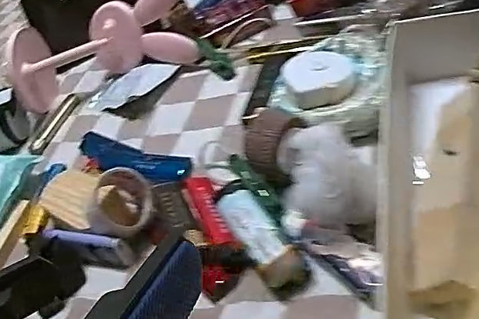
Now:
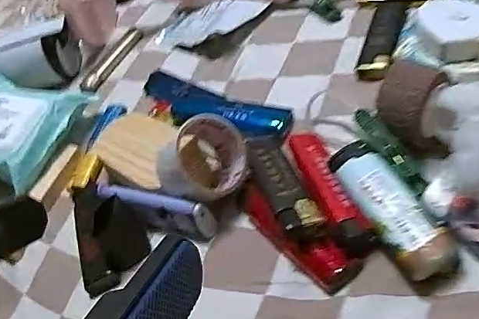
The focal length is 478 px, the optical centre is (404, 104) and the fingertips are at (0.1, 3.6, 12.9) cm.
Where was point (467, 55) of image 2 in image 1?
[322, 100]
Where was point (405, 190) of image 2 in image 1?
[266, 217]
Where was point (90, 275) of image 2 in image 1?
[41, 302]
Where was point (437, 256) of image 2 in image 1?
[287, 268]
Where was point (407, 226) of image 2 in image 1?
[264, 245]
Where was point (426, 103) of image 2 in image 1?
[280, 145]
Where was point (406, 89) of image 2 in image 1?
[263, 135]
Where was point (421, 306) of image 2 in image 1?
[279, 308]
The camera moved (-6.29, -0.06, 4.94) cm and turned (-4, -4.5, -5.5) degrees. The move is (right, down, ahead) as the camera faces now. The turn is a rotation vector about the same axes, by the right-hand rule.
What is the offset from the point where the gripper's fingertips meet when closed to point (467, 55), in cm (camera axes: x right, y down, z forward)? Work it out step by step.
In image 1: (322, 100)
Lens distortion: small
With the camera's turn undone = (322, 100) rotated by (4, 4.5, 5.5) degrees = (362, 61)
Parallax in x = 362 - 467 = -105 px
Pixels from centre = 362 - 404 = -42 px
Depth = (focal length * move right - pixels from centre * move ahead) / parallax = (478 * (-6.29) - (-42) * 4.94) / (-105) = (-3006.62 - (-207.48)) / (-105) = -2799.14 / (-105) = 26.7 cm
Right of the camera = (x - centre x) * depth / focal length = (467 - 404) * 26.7 / 478 = 3.5 cm
Down from the camera = (y - centre y) * depth / focal length = (55 - 104) * 26.7 / 478 = -2.7 cm
From the fingertips = (right, down, depth) - fingertips = (3.5, -2.7, 26.7) - (0.1, 3.6, 12.9) = (3.4, -6.3, 13.8) cm
Between the fingers? no
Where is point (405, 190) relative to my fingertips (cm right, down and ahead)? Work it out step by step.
In image 1: (266, 217)
Lens distortion: too large to triangulate
Depth: about 21.7 cm
Right of the camera = (x - centre x) * depth / focal length = (405 - 404) * 21.7 / 478 = 0.0 cm
Down from the camera = (y - centre y) * depth / focal length = (190 - 104) * 21.7 / 478 = 3.9 cm
From the fingertips = (right, down, depth) - fingertips = (0.0, 3.9, 21.7) - (0.1, 3.6, 12.9) = (-0.1, 0.3, 8.8) cm
Between the fingers? no
